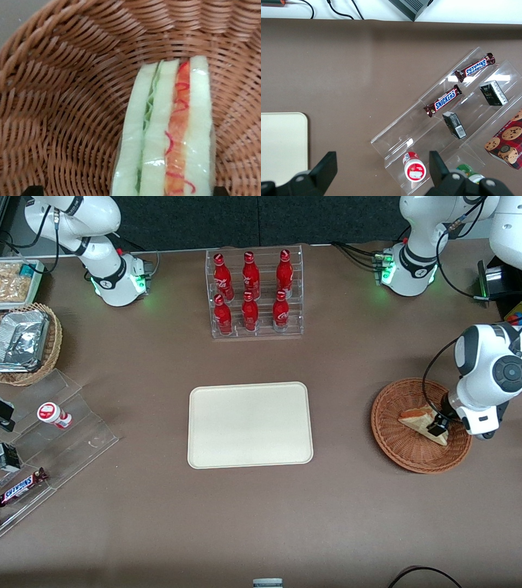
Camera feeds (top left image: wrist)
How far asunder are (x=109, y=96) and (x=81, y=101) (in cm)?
2.2

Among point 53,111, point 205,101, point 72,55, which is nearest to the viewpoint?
point 205,101

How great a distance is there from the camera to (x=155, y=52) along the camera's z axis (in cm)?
20.3

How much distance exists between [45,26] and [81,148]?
9.8 centimetres

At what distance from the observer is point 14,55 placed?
17.8 centimetres

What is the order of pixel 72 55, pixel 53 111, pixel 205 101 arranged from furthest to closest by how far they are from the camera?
pixel 53 111 → pixel 72 55 → pixel 205 101

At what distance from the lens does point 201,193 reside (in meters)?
0.139

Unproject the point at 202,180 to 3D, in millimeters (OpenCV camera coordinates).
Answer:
(37, 42, 142)

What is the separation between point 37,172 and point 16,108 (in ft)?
0.196

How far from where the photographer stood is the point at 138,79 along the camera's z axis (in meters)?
0.191

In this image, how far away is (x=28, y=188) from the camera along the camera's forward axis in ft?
0.470

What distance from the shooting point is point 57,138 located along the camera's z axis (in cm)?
22.8

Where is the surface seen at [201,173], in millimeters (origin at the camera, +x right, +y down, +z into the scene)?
(37, 39, 144)

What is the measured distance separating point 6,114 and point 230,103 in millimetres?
157

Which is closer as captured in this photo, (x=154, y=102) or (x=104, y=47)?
(x=154, y=102)

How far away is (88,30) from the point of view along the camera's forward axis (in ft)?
0.604

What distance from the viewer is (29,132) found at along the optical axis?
0.708ft

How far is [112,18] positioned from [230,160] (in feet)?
0.443

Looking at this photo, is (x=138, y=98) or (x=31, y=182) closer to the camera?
(x=138, y=98)

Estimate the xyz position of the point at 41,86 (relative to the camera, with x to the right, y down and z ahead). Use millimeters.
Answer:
(-62, -8, 203)

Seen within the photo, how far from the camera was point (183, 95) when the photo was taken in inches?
6.65

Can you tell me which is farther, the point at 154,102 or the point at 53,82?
the point at 53,82

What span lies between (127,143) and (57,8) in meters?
0.089
